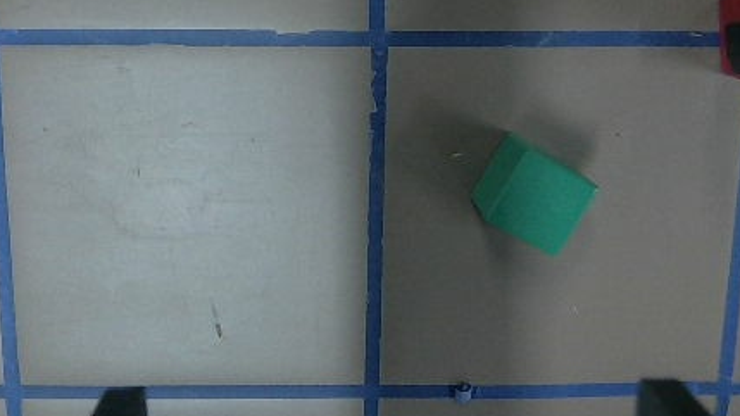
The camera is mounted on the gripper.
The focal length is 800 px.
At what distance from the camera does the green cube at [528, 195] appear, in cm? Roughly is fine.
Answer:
That's 46 cm.
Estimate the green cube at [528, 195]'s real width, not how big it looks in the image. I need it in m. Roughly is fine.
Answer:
0.06 m, roughly.
